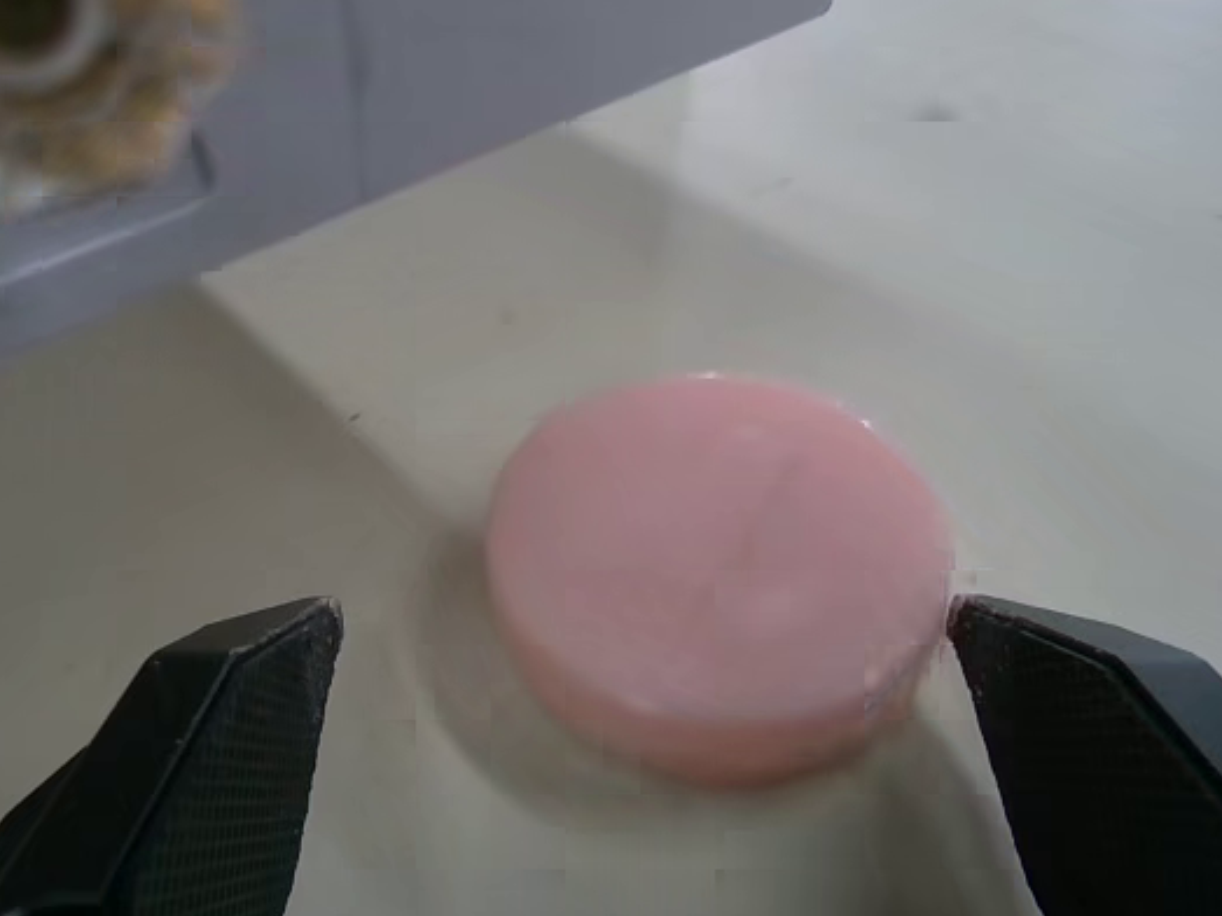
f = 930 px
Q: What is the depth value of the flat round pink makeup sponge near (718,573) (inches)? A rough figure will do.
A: That's 4 inches.
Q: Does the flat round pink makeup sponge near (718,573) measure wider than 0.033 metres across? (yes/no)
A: yes
